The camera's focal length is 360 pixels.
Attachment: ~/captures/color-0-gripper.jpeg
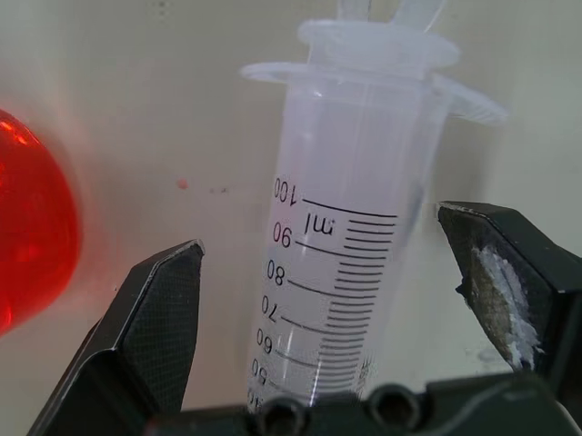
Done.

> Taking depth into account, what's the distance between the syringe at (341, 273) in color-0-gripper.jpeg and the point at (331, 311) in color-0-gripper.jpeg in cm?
1.0 cm
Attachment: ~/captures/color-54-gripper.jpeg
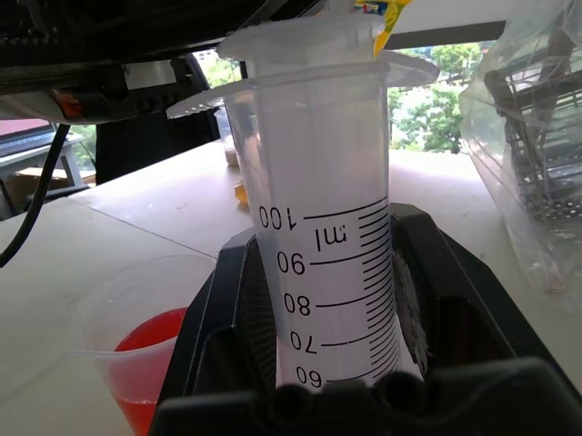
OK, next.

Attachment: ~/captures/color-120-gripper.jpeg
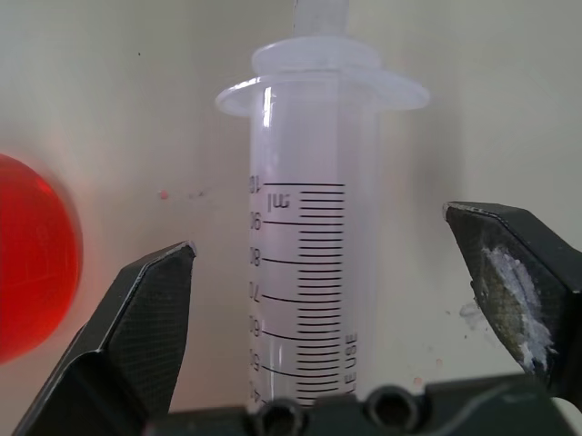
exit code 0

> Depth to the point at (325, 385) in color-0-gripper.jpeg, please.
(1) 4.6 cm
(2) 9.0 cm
2
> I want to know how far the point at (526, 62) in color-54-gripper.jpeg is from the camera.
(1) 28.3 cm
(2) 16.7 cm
1
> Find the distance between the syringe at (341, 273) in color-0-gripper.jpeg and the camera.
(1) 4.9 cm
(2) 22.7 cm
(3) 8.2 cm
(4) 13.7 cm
3
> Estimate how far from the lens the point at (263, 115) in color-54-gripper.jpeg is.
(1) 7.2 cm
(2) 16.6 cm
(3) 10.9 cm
1
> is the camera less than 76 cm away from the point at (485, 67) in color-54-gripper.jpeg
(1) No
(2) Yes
2
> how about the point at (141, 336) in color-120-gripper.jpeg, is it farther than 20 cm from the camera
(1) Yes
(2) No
2
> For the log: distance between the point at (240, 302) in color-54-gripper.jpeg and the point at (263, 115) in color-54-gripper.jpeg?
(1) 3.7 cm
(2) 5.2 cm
1
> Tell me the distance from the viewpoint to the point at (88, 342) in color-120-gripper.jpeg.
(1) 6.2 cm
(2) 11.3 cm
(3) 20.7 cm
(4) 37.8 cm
1
